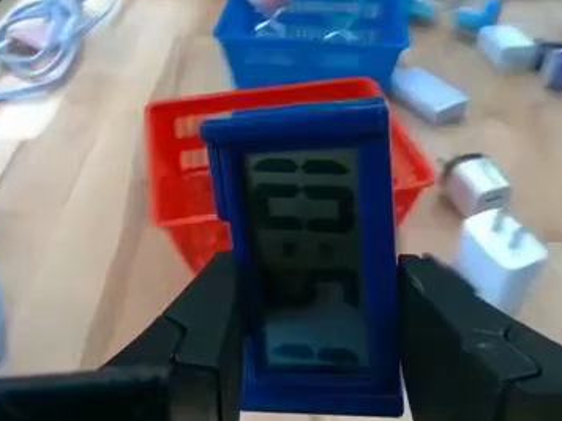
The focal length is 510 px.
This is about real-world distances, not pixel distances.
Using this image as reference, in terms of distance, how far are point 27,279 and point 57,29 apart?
29.2 centimetres

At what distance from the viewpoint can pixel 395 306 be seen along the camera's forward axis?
3.73 inches

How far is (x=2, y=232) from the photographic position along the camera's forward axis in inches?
12.62

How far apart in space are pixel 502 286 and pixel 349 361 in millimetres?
183

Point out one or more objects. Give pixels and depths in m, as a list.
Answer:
- blue-framed calculator [307,254]: 0.094 m

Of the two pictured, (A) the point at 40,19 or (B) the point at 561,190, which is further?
(A) the point at 40,19

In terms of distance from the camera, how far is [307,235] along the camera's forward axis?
0.304ft

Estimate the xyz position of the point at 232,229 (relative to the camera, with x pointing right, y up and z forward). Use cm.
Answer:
(-0.9, -0.3, 9.4)

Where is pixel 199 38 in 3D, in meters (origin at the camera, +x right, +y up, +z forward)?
(-0.082, 0.172, 0.505)

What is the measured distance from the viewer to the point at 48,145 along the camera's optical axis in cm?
38.2

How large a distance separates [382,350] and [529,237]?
19.5cm

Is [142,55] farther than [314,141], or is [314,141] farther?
[142,55]

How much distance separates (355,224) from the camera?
0.298 ft

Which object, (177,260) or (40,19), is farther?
(40,19)

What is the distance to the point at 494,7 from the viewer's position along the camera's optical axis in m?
0.488

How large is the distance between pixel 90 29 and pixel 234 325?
0.522 meters

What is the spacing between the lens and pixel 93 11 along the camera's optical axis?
53.6 cm

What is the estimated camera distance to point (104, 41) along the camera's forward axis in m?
0.497
